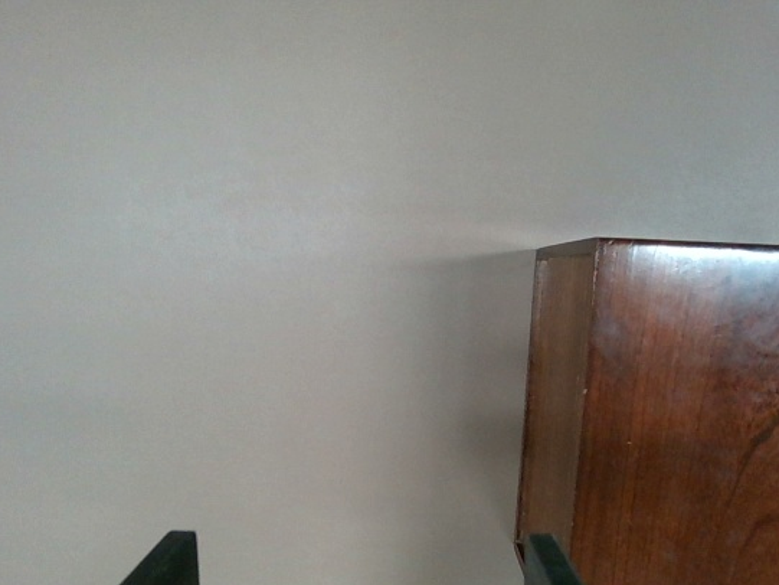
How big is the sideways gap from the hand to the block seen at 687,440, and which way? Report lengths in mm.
right by 230
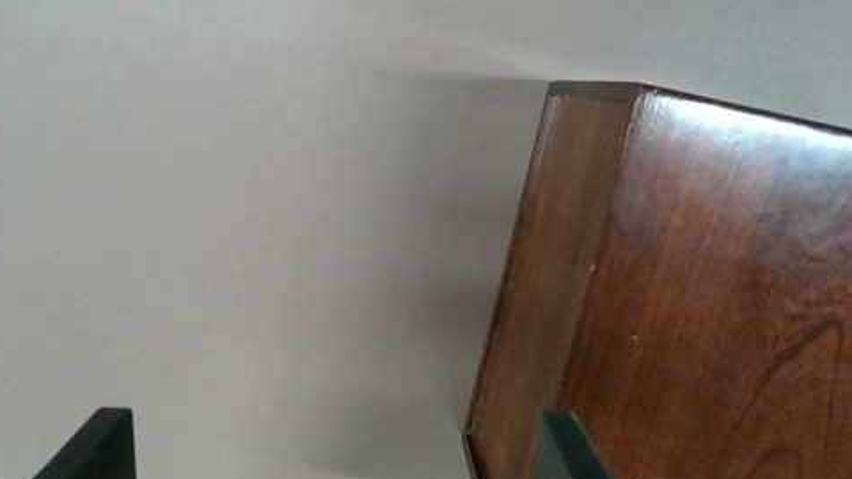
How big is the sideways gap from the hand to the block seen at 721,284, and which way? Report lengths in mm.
right by 220
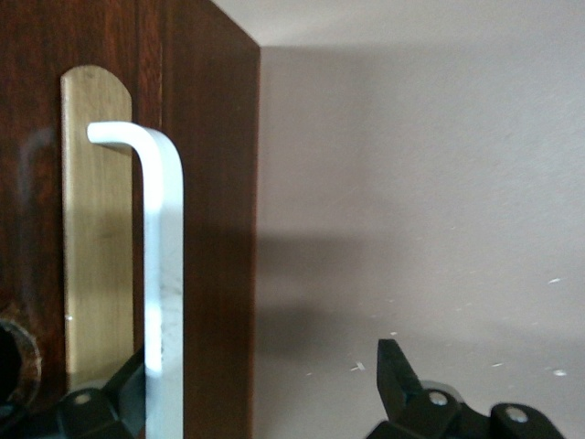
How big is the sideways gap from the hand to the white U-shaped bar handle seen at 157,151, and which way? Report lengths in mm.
left by 35
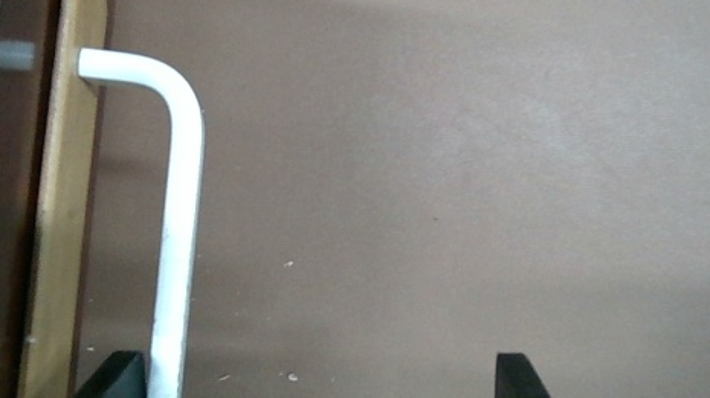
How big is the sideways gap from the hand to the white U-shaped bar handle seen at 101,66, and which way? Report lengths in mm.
left by 51
